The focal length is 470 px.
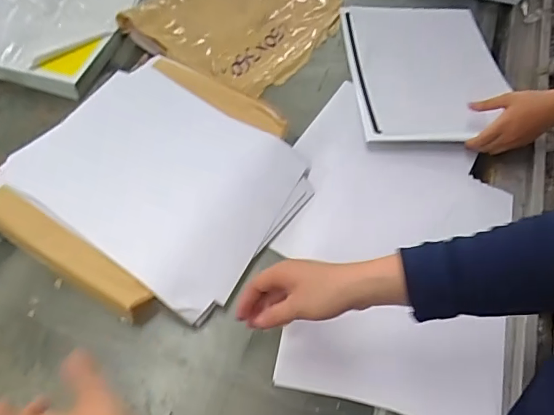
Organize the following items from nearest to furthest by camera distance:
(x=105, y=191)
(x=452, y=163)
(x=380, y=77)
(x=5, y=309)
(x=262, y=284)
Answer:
(x=262, y=284) < (x=5, y=309) < (x=105, y=191) < (x=452, y=163) < (x=380, y=77)

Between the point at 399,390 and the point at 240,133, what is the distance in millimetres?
401

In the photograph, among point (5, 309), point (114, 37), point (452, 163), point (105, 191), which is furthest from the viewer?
point (114, 37)

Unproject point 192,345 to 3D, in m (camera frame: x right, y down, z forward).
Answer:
(-0.100, 0.161, 0.561)

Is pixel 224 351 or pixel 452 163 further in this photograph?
pixel 452 163

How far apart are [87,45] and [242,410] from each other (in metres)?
0.612

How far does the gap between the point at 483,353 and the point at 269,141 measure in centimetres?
39.5

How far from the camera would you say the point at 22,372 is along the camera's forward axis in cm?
53.5

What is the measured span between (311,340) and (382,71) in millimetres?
765

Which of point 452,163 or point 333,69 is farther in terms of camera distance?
point 333,69

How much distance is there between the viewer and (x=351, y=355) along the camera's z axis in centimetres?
56.2

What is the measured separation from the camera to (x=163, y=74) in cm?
74.5

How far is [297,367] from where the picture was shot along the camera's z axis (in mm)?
552

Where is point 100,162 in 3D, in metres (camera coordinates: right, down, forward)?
(-0.248, -0.063, 0.658)

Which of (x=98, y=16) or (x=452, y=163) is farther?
(x=98, y=16)

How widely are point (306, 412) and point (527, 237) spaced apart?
0.979 feet

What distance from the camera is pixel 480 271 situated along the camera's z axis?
45.0cm

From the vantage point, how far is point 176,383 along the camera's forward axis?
0.538 metres

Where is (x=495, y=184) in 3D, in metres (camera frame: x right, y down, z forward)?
(0.335, -0.035, 0.722)

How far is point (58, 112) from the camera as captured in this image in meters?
0.730

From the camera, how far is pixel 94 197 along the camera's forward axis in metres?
0.643

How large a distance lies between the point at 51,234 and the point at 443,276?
1.506ft

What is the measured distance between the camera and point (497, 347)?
0.577 metres
